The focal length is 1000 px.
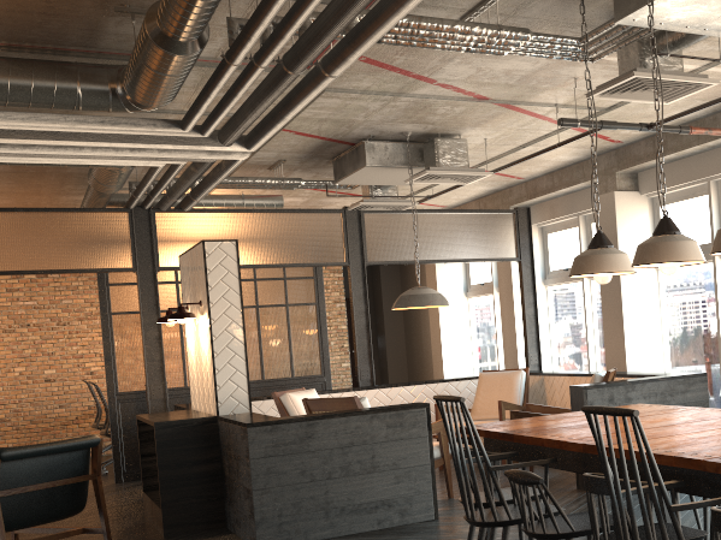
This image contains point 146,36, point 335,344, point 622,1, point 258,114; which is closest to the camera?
point 622,1

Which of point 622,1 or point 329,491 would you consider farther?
point 329,491

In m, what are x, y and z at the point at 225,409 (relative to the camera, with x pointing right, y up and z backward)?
(-0.92, -1.04, -8.18)

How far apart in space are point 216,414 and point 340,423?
53.3 inches

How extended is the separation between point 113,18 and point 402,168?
3941 millimetres

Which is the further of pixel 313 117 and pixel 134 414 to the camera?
pixel 134 414

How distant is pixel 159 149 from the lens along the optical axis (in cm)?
813

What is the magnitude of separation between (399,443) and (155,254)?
4603 millimetres

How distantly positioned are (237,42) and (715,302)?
5.58 m

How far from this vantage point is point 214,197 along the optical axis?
1206 cm

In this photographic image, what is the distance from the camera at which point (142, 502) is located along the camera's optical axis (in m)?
10.1

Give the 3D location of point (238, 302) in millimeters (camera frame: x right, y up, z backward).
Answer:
(-830, -252, -8267)

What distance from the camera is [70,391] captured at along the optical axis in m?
15.5

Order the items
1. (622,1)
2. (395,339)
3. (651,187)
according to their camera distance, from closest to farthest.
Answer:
(622,1)
(651,187)
(395,339)

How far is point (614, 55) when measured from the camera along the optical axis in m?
6.75

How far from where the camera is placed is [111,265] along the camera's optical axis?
11.1 m

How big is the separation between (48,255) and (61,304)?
4775 mm

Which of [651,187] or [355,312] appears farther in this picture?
[355,312]

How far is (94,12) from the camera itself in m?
6.17

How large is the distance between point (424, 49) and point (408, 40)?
1028 millimetres

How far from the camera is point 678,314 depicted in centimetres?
1007

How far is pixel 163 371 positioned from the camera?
1109cm

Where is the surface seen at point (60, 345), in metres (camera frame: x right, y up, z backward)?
(-3.68, -1.05, -15.53)
